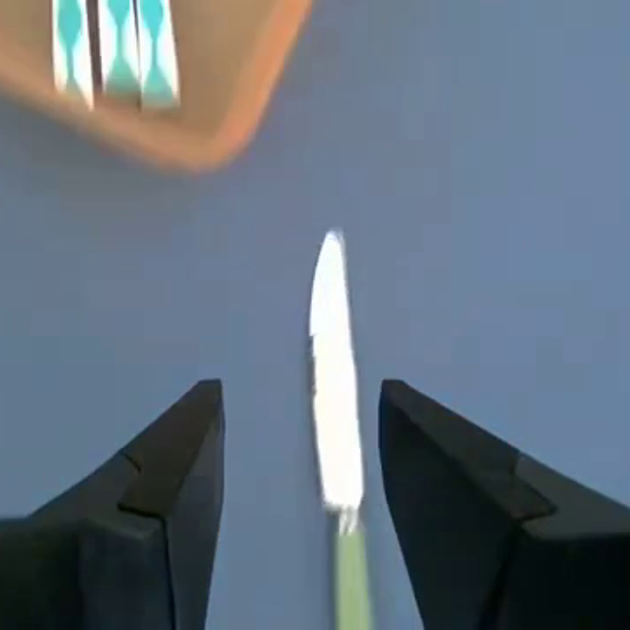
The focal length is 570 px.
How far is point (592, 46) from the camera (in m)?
0.272
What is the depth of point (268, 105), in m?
0.240
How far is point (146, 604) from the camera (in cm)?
4.8
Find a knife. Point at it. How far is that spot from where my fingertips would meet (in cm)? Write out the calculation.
Where the fingertips would meet: pixel (307, 408), depth ~ 10.9 cm
Knife: pixel (331, 326), depth ~ 25.0 cm
Forward = object depth - fingertip depth = 25.0 - 10.9 = 14.1 cm
Right of the fingertips ~ 2.4 cm
Down from the fingertips ~ -1.2 cm
Distance = sqrt(forward**2 + right**2 + down**2) = sqrt(14.1**2 + 2.4**2 + (-1.2)**2) = 14.4 cm
